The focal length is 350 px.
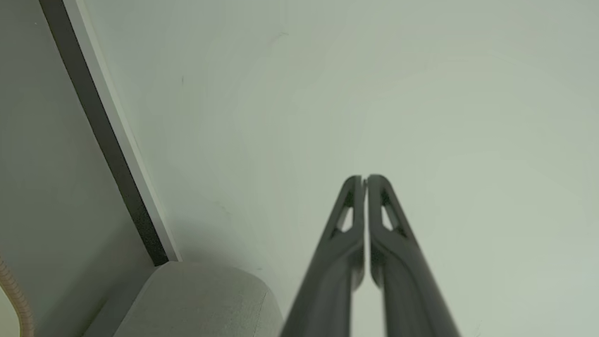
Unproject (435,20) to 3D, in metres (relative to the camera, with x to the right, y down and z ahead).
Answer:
(0.213, -0.234, 0.507)

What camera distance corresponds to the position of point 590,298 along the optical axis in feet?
2.554

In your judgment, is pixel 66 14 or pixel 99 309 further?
pixel 99 309

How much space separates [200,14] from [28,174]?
0.363 metres

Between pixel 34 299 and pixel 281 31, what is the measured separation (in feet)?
1.889

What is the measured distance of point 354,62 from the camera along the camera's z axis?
0.565 m

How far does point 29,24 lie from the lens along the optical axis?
1.881 feet

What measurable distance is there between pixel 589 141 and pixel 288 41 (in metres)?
0.580

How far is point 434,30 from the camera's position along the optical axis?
0.515 meters

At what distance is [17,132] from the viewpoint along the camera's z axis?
1.862 ft

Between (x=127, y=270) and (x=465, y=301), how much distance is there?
0.815 metres

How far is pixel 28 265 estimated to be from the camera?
1.938 ft

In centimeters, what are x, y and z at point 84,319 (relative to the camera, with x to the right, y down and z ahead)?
(-39.5, 27.9, 70.1)

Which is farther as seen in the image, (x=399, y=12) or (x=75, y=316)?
(x=75, y=316)

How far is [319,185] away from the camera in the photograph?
2.357 ft

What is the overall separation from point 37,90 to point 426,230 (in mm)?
756

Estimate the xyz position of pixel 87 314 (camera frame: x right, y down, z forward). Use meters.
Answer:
(-0.394, 0.275, 0.711)

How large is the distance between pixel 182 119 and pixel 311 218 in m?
0.330

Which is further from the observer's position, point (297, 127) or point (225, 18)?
point (297, 127)

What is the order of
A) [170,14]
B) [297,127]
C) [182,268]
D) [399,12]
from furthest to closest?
[182,268] > [297,127] > [170,14] > [399,12]

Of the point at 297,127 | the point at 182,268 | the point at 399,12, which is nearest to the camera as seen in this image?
the point at 399,12

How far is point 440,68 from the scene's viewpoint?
0.546 metres

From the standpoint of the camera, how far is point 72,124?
2.189ft
